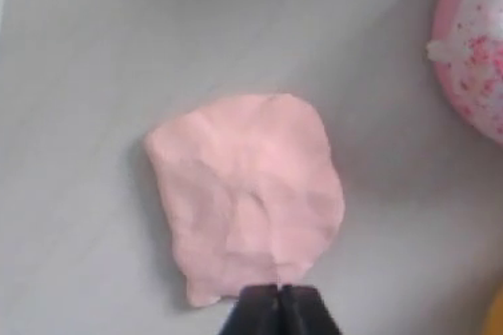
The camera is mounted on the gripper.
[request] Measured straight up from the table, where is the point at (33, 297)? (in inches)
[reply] 0.0 in
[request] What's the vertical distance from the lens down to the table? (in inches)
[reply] 7.8 in
